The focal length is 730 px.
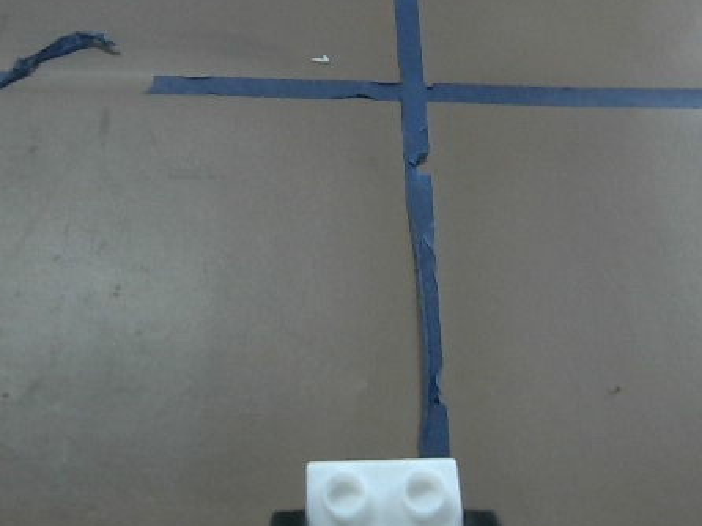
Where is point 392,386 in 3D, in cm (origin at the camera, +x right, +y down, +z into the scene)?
(1.3, 3.9, 23.0)

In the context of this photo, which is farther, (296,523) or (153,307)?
(153,307)

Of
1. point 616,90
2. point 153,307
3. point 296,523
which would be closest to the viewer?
point 296,523

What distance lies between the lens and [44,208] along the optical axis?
0.851 feet

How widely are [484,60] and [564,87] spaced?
0.112 feet

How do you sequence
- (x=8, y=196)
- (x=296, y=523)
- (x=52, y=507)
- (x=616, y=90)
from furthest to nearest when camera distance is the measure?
1. (x=616, y=90)
2. (x=8, y=196)
3. (x=52, y=507)
4. (x=296, y=523)

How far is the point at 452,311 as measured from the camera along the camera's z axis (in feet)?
0.805

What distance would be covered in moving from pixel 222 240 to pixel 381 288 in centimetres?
5.8

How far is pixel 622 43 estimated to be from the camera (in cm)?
31.7

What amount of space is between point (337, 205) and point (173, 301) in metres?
0.068

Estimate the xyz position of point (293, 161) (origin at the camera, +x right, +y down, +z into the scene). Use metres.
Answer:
(-0.022, -0.038, 0.276)

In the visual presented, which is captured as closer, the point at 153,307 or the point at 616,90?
the point at 153,307

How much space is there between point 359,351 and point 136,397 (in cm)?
7.2

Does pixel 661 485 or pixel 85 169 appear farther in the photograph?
pixel 85 169

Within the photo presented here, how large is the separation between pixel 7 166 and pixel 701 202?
256 millimetres

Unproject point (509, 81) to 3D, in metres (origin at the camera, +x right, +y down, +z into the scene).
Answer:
(0.064, -0.074, 0.303)

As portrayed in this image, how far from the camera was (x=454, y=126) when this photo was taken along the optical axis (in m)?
0.288

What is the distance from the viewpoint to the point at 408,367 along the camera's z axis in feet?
0.767

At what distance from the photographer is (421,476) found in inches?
5.92

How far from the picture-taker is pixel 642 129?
29.2 centimetres

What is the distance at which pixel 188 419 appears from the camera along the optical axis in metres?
0.221

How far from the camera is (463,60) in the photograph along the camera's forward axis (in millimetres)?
307

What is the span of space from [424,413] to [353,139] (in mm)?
112
